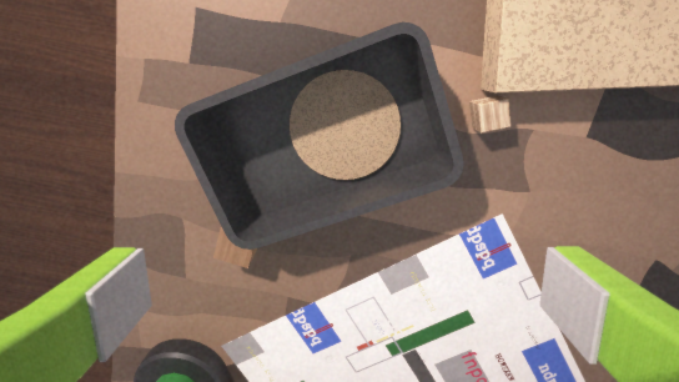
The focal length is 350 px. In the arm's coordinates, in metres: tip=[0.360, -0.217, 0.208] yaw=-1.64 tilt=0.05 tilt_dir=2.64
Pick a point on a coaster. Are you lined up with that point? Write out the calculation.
Coaster: pixel (345, 124)
Where the gripper would land: (347, 128)
Offset right in the picture ≈ -0.002 m
Offset up in the picture ≈ 0.004 m
Picture right, in the arm's axes = (cos(yaw), sin(yaw)) = (cos(-1.64), sin(-1.64)) = (-0.069, -0.998)
Picture up, in the arm's axes = (-sin(yaw), cos(yaw)) = (0.998, -0.069)
Move = offset right × picture right + offset up × picture up = -0.002 × (-0.069, -0.998) + 0.004 × (0.998, -0.069) = (0.004, 0.002) m
Target = tip + move = (0.360, -0.217) + (0.004, 0.002) = (0.364, -0.215) m
Distance to move = √(0.004² + 0.002²) = 0.004 m
Lined up (within 0.02 m)? 0.004 < 0.02, so yes
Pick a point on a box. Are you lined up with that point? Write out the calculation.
Box: pixel (608, 10)
Where the gripper would land: (347, 128)
Offset right in the picture ≈ 0.169 m
Offset up in the picture ≈ 0.081 m
Picture right, in the arm's axes = (cos(yaw), sin(yaw)) = (cos(-1.64), sin(-1.64)) = (-0.069, -0.998)
Picture up, in the arm's axes = (-sin(yaw), cos(yaw)) = (0.998, -0.069)
Move = offset right × picture right + offset up × picture up = 0.169 × (-0.069, -0.998) + 0.081 × (0.998, -0.069) = (0.069, -0.174) m
Target = tip + move = (0.360, -0.217) + (0.069, -0.174) = (0.429, -0.391) m
Distance to move = √(0.069² + (-0.174)²) = 0.187 m
Lined up (within 0.02 m)? 0.187 ≥ 0.02, so no
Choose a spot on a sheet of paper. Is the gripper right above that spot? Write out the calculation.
Sheet of paper: pixel (421, 323)
Where the gripper would land: (347, 128)
Offset right in the picture ≈ 0.069 m
Offset up in the picture ≈ -0.191 m
Picture right, in the arm's axes = (cos(yaw), sin(yaw)) = (cos(-1.64), sin(-1.64)) = (-0.069, -0.998)
Picture up, in the arm's axes = (-sin(yaw), cos(yaw)) = (0.998, -0.069)
Move = offset right × picture right + offset up × picture up = 0.069 × (-0.069, -0.998) + (-0.191) × (0.998, -0.069) = (-0.195, -0.056) m
Target = tip + move = (0.360, -0.217) + (-0.195, -0.056) = (0.165, -0.273) m
Distance to move = √((-0.195)² + (-0.056)²) = 0.203 m
Lined up (within 0.02 m)? 0.203 ≥ 0.02, so no
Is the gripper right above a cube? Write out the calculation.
Cube: pixel (489, 114)
Where the gripper would land: (347, 128)
Offset right in the picture ≈ 0.104 m
Offset up in the picture ≈ 0.013 m
Picture right, in the arm's axes = (cos(yaw), sin(yaw)) = (cos(-1.64), sin(-1.64)) = (-0.069, -0.998)
Picture up, in the arm's axes = (-sin(yaw), cos(yaw)) = (0.998, -0.069)
Move = offset right × picture right + offset up × picture up = 0.104 × (-0.069, -0.998) + 0.013 × (0.998, -0.069) = (0.006, -0.105) m
Target = tip + move = (0.360, -0.217) + (0.006, -0.105) = (0.366, -0.322) m
Distance to move = √(0.006² + (-0.105)²) = 0.105 m
Lined up (within 0.02 m)? 0.105 ≥ 0.02, so no
